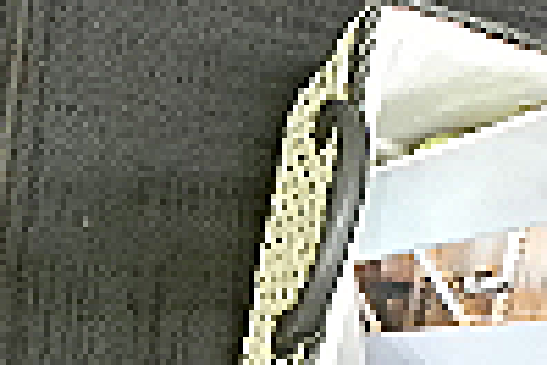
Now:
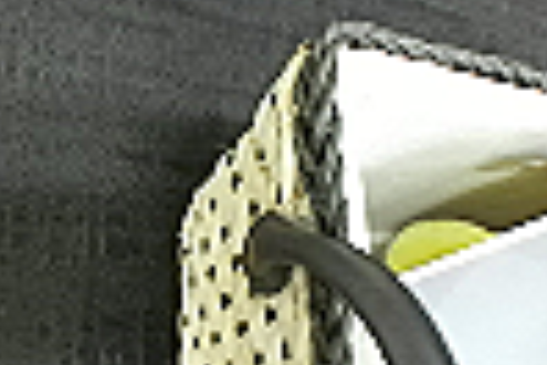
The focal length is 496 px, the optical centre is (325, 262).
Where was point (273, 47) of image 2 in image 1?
hidden
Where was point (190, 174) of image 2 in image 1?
hidden
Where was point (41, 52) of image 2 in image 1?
[212, 65]
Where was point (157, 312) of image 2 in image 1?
hidden
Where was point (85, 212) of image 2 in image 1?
[239, 189]
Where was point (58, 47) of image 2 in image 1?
[223, 61]
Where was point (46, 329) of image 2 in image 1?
[208, 275]
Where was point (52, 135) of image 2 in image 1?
[217, 129]
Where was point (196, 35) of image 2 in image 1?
[324, 49]
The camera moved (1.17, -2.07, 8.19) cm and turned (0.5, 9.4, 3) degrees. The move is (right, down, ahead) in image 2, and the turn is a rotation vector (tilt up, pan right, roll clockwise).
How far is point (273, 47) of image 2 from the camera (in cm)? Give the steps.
Match in image 1: hidden, so can't triangulate
Estimated depth ≈ 41.1 cm
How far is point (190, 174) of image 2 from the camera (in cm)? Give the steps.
Match in image 1: hidden, so can't triangulate
Estimated depth ≈ 36.3 cm
